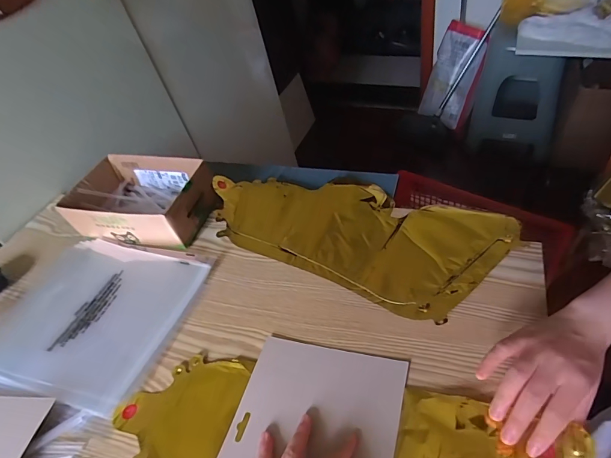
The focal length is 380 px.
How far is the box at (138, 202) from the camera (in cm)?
57.3
